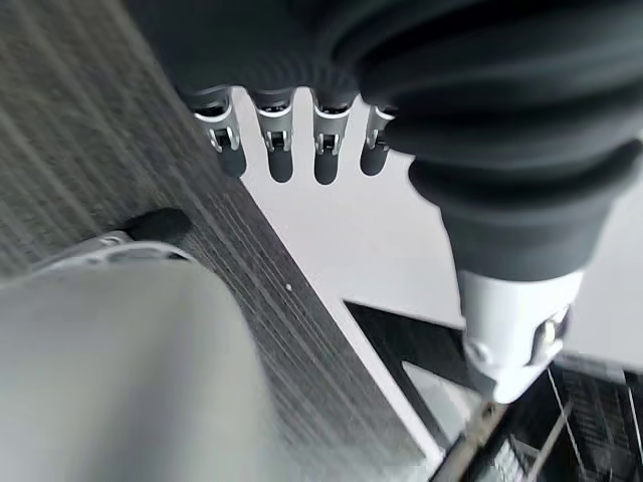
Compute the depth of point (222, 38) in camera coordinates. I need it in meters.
0.066 m
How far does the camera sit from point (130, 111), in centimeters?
54.8 cm
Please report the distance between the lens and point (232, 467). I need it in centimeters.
10.3 cm
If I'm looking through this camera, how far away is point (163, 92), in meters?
0.570 m
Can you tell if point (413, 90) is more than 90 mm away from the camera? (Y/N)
N
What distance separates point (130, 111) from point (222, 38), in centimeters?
61.4 cm
